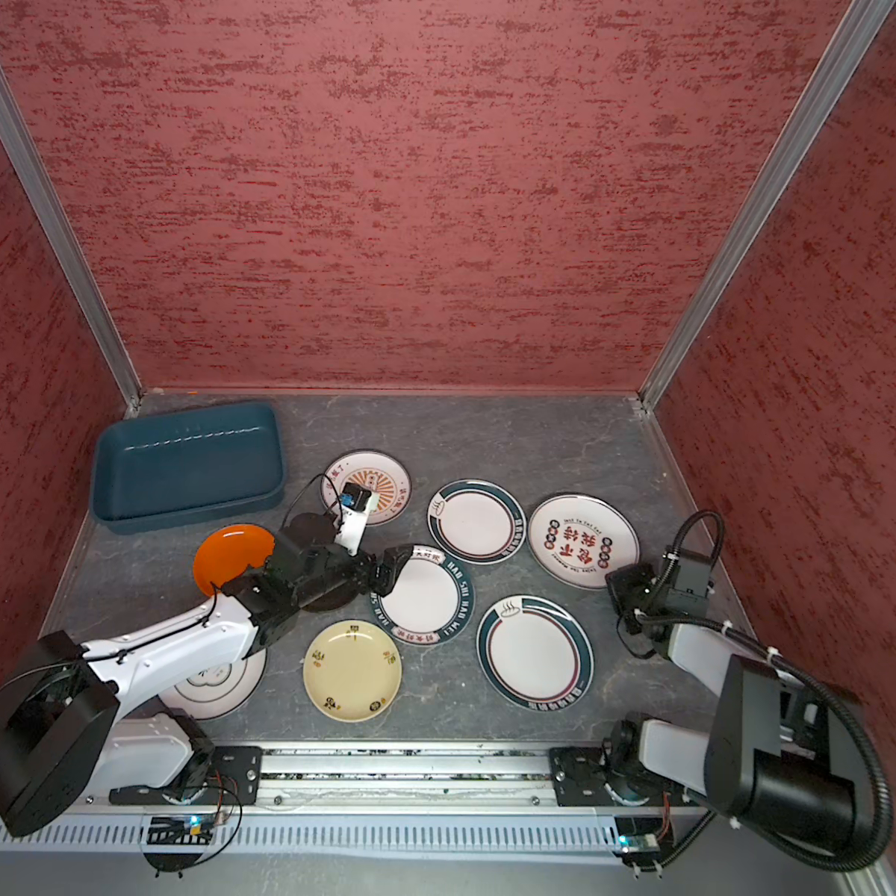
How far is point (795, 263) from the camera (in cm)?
87.0
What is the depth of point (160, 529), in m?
0.987
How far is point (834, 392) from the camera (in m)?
0.792
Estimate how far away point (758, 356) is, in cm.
95.1
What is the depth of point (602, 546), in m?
0.987
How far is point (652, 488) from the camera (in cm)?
109.1
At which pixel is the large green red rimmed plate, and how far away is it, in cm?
(535, 651), 87.9 cm
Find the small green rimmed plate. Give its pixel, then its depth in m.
(473, 521), 1.028 m
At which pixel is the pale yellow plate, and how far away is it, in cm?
(352, 670), 84.7 cm
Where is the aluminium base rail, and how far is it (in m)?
(339, 778), 0.764 m
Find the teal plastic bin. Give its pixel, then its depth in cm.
(156, 472), 108.5 cm
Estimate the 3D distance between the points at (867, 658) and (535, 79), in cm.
93.6
